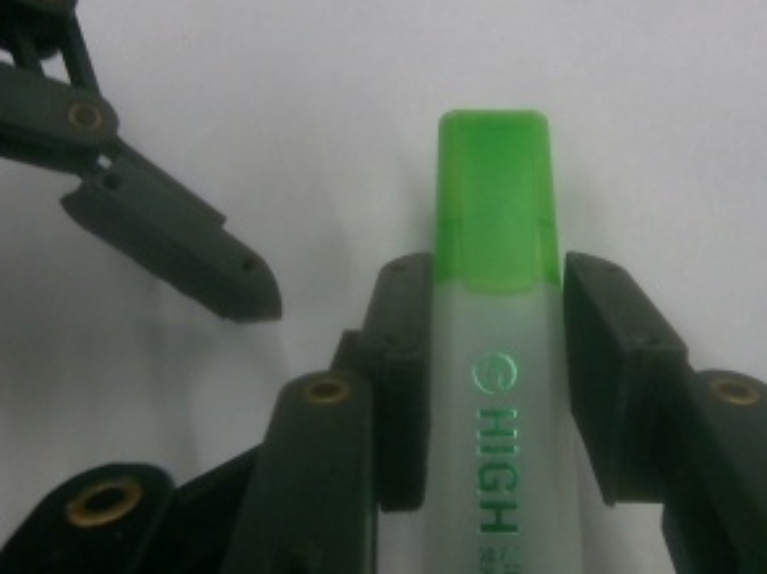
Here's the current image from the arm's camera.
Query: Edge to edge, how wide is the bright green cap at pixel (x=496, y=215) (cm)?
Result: Something like 1.8 cm.
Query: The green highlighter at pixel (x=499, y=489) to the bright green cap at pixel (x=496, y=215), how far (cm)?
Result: Around 4.1 cm, point to point.
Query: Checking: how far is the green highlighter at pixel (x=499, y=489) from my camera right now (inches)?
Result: About 2.9 in from the camera.
